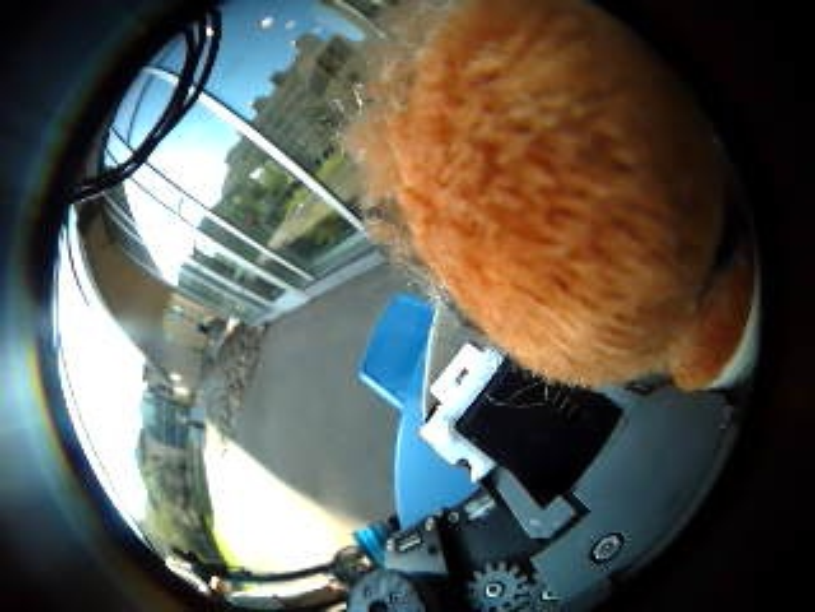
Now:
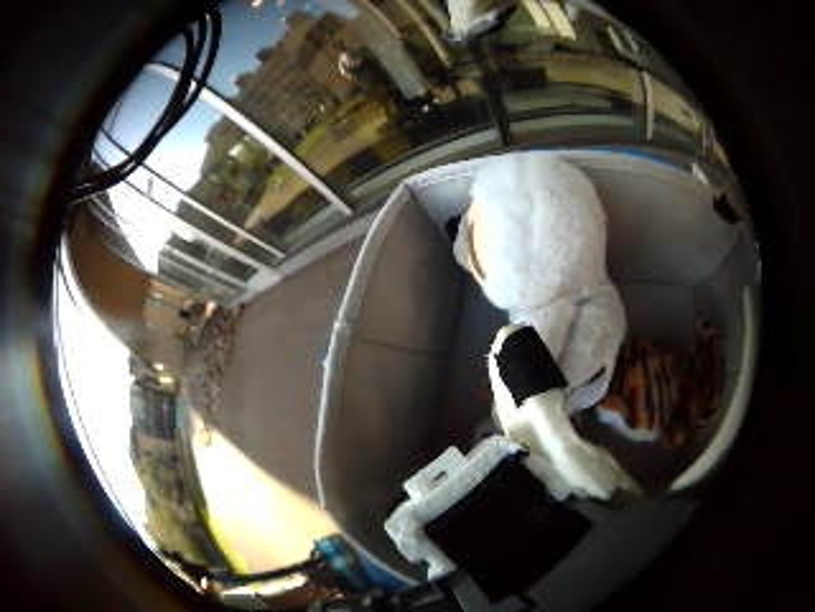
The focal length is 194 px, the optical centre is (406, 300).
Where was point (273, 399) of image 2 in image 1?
[299, 413]
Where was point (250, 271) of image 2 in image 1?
[277, 291]
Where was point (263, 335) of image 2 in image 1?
[289, 352]
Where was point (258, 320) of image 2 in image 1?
[284, 339]
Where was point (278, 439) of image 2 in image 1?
[303, 452]
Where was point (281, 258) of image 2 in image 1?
[309, 281]
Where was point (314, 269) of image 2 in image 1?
[340, 290]
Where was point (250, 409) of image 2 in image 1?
[273, 423]
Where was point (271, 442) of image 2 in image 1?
[294, 455]
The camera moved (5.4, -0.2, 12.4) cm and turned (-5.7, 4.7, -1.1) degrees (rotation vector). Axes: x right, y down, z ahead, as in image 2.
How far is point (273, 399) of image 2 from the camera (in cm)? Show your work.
Same point in image 1: (299, 413)
Lens distortion: too large to triangulate
Depth by eye: about 158.7 cm
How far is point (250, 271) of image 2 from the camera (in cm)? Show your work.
Same point in image 1: (277, 291)
Lens distortion: too large to triangulate
Depth by eye: about 225.7 cm
